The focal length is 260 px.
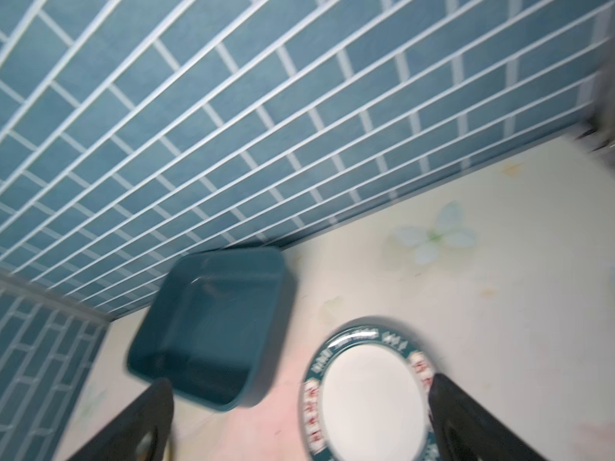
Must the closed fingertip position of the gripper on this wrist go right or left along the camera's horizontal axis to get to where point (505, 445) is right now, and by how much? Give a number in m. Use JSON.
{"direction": "right", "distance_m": 0.052}

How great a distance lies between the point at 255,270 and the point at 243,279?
54 millimetres

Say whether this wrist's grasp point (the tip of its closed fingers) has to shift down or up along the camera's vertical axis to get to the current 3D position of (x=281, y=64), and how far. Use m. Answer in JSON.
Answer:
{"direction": "up", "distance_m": 0.251}

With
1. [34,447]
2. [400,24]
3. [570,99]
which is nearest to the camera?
[400,24]

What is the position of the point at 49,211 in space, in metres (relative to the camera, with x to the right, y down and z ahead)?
(-0.506, -0.035, 0.481)

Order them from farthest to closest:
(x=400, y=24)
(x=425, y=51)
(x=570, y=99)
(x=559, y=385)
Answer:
1. (x=570, y=99)
2. (x=425, y=51)
3. (x=400, y=24)
4. (x=559, y=385)

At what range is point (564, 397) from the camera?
25.6 cm

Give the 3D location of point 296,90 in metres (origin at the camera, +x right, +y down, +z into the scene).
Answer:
(-0.017, -0.179, 0.361)

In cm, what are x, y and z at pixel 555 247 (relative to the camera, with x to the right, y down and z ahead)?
(30.0, 1.9, 33.1)

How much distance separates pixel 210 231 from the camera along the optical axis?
0.548 metres

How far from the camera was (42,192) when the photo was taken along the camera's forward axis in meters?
0.450

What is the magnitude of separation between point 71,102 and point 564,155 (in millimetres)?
696

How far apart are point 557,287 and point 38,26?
657 millimetres

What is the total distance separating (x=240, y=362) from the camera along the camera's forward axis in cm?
44.9

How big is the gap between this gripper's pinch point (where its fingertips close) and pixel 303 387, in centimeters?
32.6

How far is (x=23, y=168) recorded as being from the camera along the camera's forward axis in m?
0.415

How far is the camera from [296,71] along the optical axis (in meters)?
0.345

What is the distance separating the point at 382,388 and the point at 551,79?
17.72 inches

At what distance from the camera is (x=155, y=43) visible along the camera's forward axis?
0.311 m

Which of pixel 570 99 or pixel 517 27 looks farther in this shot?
pixel 570 99

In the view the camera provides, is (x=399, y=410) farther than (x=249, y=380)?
No

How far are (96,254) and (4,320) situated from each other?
283 mm

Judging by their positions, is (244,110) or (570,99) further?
(570,99)

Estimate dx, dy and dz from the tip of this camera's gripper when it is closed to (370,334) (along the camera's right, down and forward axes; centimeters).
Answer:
(9.3, 8.4, 27.7)

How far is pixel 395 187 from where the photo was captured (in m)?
0.494

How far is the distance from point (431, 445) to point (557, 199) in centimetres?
33.0

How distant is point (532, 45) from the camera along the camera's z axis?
349mm
